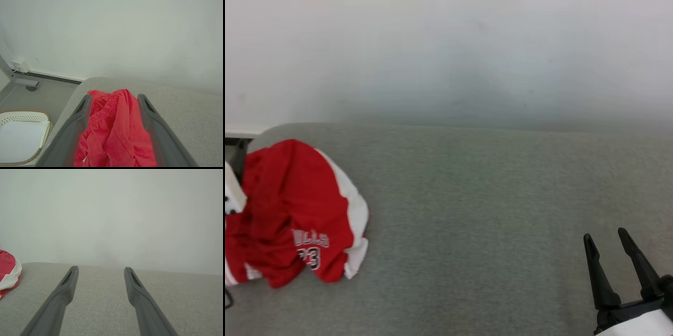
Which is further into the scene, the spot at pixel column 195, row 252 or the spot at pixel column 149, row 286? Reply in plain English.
The spot at pixel column 195, row 252 is the more distant one.
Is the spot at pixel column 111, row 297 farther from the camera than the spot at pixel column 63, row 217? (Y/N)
N.
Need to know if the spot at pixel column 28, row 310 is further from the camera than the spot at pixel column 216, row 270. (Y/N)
N.
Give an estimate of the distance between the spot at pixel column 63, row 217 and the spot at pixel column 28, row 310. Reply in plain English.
Approximately 0.582 meters.
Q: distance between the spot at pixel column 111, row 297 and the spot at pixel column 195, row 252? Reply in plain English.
About 0.526 meters apart.
